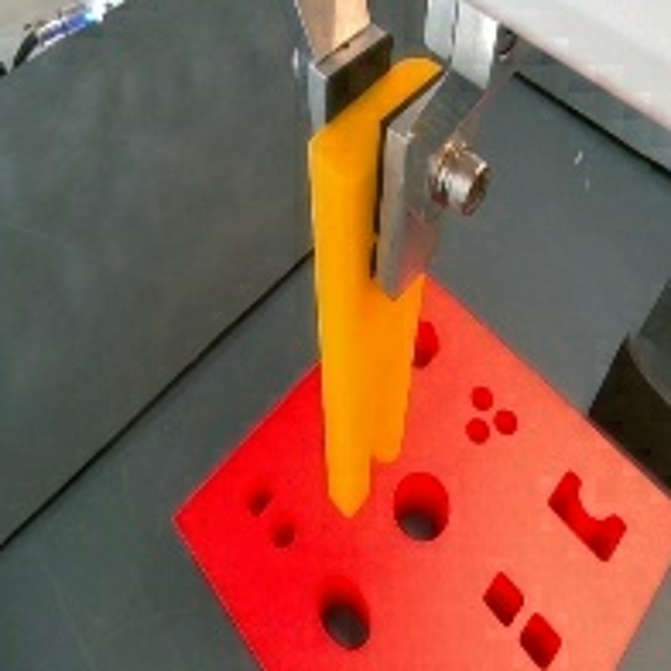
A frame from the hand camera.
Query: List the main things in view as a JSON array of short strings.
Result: ["metal gripper fingers", "yellow-orange piece", "red board with holes", "dark grey surface"]
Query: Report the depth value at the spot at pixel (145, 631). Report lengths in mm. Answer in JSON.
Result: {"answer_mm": 359}
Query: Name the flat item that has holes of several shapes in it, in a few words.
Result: A red board with cutouts
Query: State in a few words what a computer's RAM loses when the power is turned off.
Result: Its stored data
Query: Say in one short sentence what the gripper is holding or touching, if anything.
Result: The gripper is holding an upright yellow-orange piece.
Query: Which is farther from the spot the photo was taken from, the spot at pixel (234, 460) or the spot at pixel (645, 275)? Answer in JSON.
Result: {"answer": "spot at pixel (645, 275)"}
